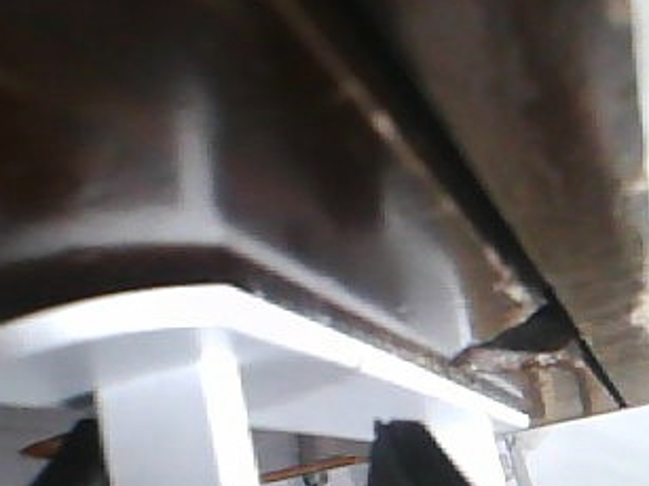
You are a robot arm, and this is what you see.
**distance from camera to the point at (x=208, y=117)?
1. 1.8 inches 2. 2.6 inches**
2

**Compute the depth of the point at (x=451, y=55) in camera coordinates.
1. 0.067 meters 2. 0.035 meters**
1

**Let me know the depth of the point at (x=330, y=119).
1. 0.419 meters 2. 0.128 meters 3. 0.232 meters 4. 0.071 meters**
4

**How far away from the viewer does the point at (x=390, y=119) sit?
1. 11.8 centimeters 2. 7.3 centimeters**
2

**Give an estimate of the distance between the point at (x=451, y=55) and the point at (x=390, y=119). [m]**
0.008 meters

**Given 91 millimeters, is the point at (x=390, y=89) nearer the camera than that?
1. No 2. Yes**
2

